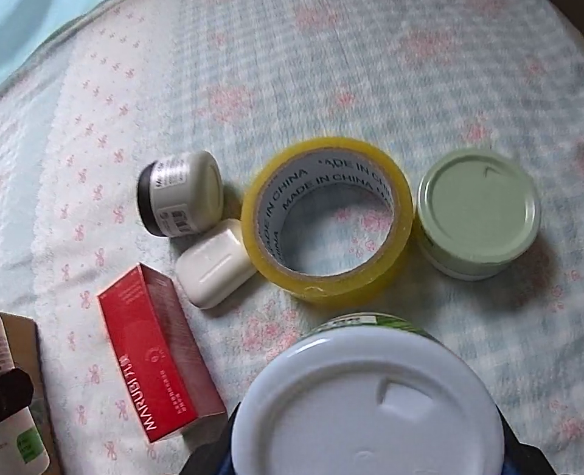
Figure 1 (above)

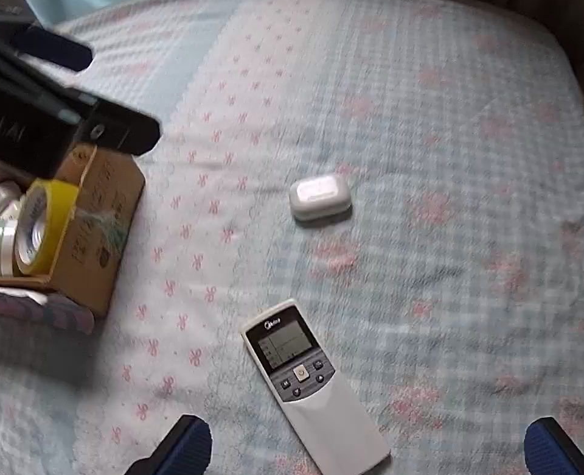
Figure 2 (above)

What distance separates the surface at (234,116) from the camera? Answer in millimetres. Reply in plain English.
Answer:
That's 423 mm.
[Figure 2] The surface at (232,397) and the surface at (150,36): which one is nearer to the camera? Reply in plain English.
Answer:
It's the surface at (232,397).
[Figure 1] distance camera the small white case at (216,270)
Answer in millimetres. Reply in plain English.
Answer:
It's about 249 mm away.
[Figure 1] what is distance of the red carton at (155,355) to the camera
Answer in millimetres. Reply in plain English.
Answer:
215 mm or so.
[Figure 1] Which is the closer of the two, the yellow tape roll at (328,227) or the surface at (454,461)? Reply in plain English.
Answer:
Should be the surface at (454,461).
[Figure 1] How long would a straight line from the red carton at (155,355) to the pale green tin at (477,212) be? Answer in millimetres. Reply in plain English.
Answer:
It's about 208 mm.
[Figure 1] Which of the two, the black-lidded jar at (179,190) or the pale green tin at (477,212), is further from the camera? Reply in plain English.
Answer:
The black-lidded jar sits farther back.
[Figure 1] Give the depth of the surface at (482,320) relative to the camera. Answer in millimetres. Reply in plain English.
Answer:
The depth is 197 mm.
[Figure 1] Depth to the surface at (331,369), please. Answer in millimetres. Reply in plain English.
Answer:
I'd estimate 84 mm.
